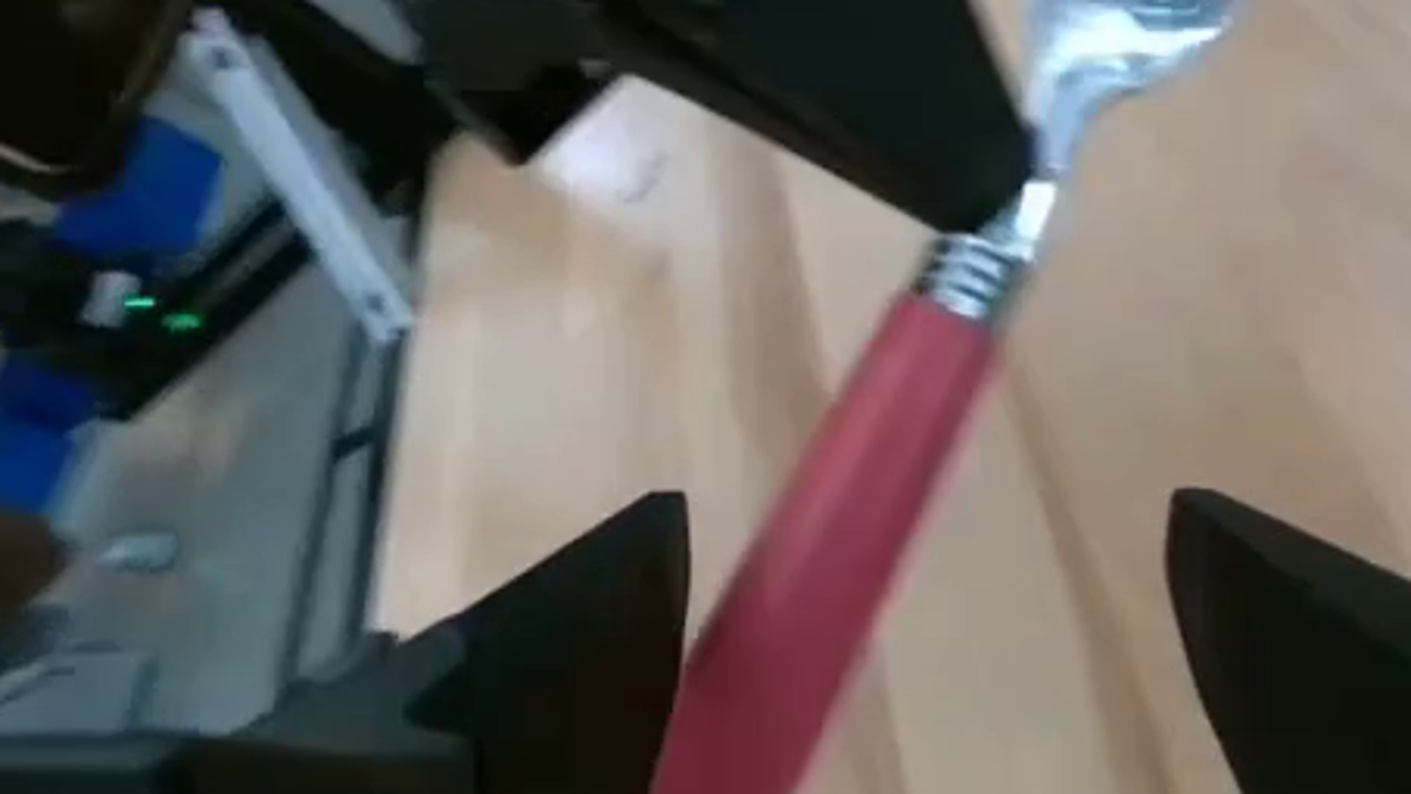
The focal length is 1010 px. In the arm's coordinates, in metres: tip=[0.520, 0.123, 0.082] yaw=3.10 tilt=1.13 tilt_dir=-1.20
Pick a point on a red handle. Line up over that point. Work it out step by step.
Red handle: at (855, 524)
Going straight down, the gripper lands at: (923, 528)
Error right in the picture ≈ -0.003 m
Error up in the picture ≈ -0.001 m
Picture right, in the arm's axes = (cos(yaw), sin(yaw)) = (cos(3.10), sin(3.10)) = (-0.999, 0.042)
Picture up, in the arm's axes = (-sin(yaw), cos(yaw)) = (-0.042, -0.999)
Move = error right × picture right + error up × picture up = -0.003 × (-0.999, 0.042) + (-0.001) × (-0.042, -0.999) = (0.003, 0.001) m
Target = tip + move = (0.520, 0.123) + (0.003, 0.001) = (0.523, 0.124) m
Distance to move = √(0.003² + 0.001²) = 0.003 m
Already lined up (within 0.02 m)? 0.003 < 0.02, so yes
